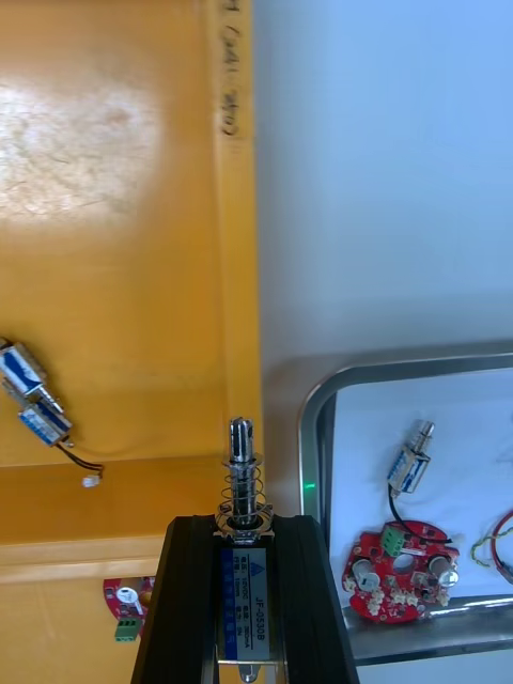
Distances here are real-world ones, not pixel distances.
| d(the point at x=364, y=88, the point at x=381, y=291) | 11.5 cm. |
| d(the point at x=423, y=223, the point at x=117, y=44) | 19.6 cm. |
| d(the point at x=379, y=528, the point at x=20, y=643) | 30.4 cm. |
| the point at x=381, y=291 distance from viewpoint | 26.4 cm. |
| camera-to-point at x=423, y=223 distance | 25.2 cm. |
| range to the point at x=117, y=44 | 21.3 cm. |
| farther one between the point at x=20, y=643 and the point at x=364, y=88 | The point at x=20, y=643. |
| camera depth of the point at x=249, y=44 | 16.3 cm. |
